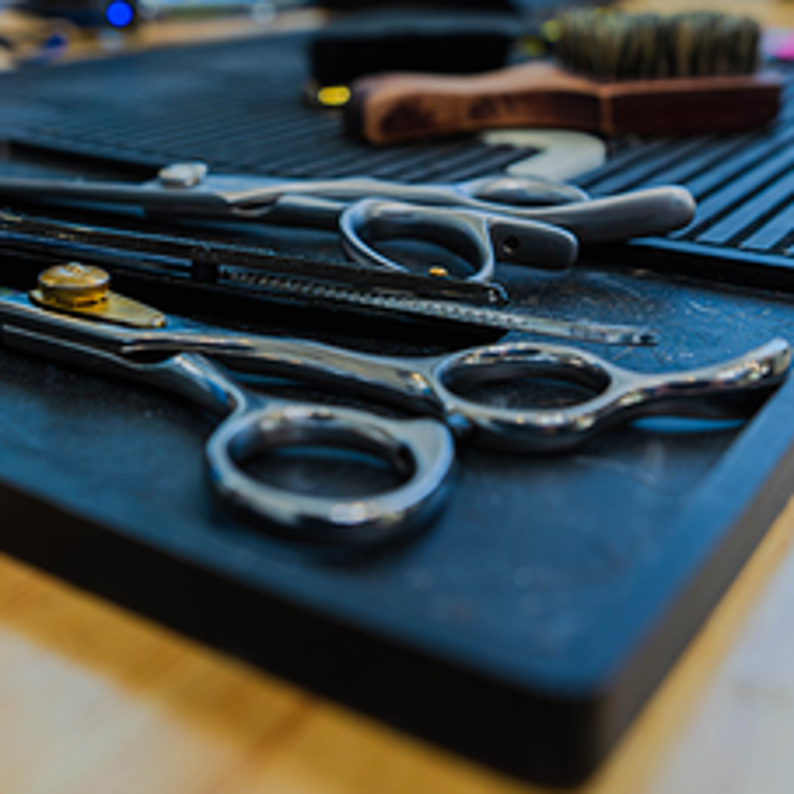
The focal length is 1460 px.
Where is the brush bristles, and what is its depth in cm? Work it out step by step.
Location: (655, 43)
Opposite edges: (554, 43), (757, 47)
Size in pixels = sqrt((757 - 554)^2 + (47 - 43)^2) = 203 px
Actual size: about 6.4 cm
Depth = focal length * actual size / size in pixels = 1460 * 6.4 / 203 = 46.0 cm
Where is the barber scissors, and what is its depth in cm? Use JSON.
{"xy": [316, 365], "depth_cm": 24.4}
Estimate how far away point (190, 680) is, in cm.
20.0
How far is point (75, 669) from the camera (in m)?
0.201
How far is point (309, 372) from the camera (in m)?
0.245
